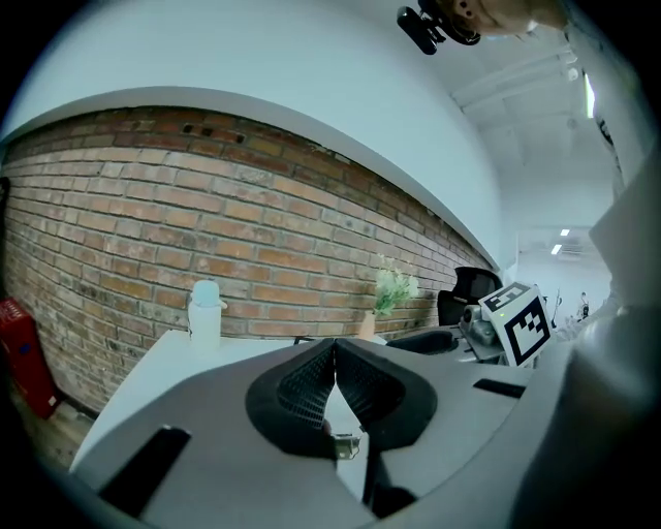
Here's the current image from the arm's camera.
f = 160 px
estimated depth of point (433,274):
33.9 in
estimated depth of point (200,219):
14.2 in
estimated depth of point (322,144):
17.8 in
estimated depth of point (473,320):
5.7 in
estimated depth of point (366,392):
2.6 in
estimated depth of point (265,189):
17.1 in
